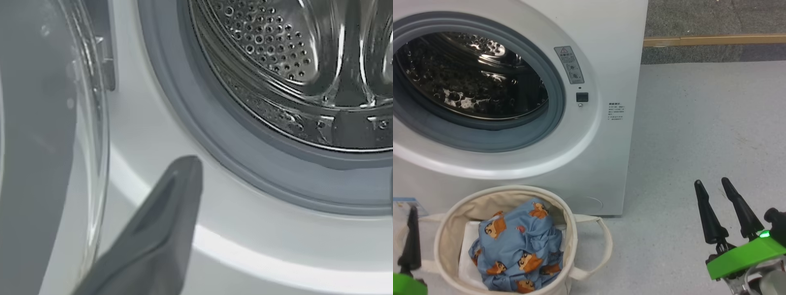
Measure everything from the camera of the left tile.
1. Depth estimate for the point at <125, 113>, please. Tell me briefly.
Around 15.6 inches.
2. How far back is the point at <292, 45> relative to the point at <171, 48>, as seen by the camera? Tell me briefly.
It's 11.5 inches deeper.
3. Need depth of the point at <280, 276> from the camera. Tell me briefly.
That's 17.7 inches.
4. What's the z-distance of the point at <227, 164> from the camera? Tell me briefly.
Depth: 16.0 inches.
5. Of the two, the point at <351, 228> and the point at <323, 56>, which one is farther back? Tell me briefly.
My answer is the point at <323, 56>.
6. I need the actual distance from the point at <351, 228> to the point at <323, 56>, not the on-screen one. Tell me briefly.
Roughly 12.0 inches in a straight line.
